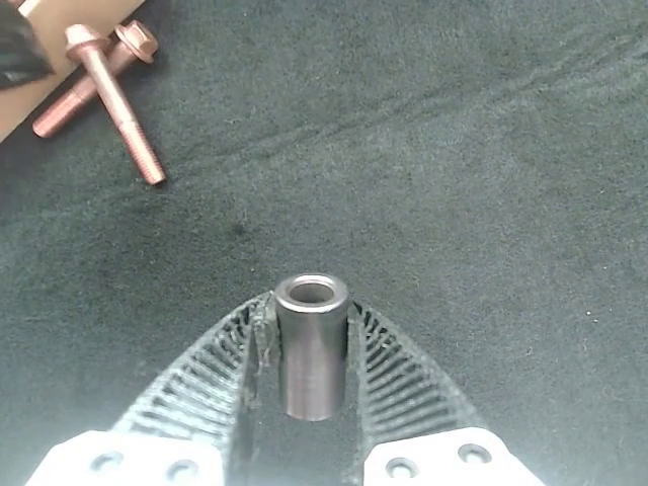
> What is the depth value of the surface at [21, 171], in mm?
Roughly 241 mm from the viewpoint.
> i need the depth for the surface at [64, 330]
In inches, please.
Estimated at 9 in.
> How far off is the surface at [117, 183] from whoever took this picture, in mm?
Roughly 234 mm from the viewpoint.
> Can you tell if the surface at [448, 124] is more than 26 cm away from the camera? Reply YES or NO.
NO
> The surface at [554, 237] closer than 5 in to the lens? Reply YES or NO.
NO
